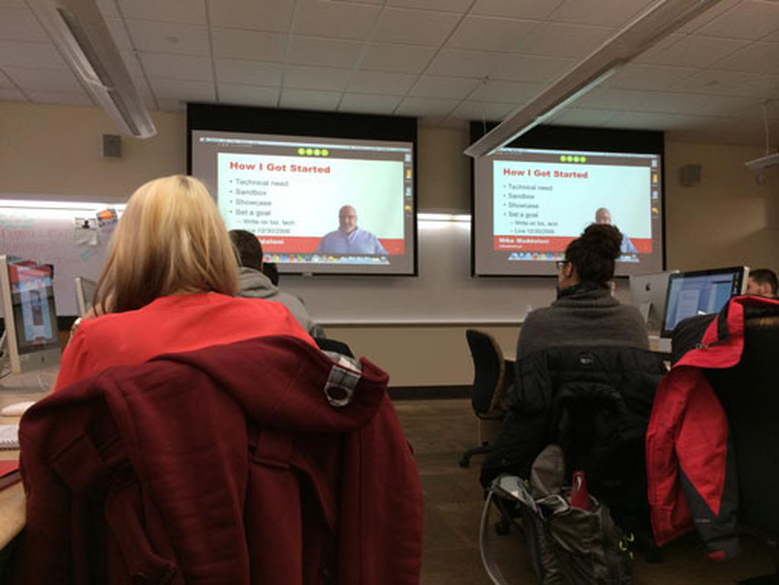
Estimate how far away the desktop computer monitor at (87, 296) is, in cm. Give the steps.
Edges: (80, 276), (83, 316)
Physical span ≈ 17.0 cm
Span in the image = sqrt((83 - 80)^2 + (316 - 276)^2) = 40 px
Focal length ≈ 560 px
Distance from the camera = focal length * physical span / span in the image = 560 * 17.0 / 40 = 238.0 cm
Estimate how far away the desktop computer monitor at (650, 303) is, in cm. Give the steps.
Edges: (676, 270), (658, 336)
Physical span ≈ 41.4 cm
Span in the image = sqrt((676 - 658)^2 + (336 - 270)^2) = 68 px
Distance from the camera = focal length * physical span / span in the image = 560 * 41.4 / 68 = 340.9 cm
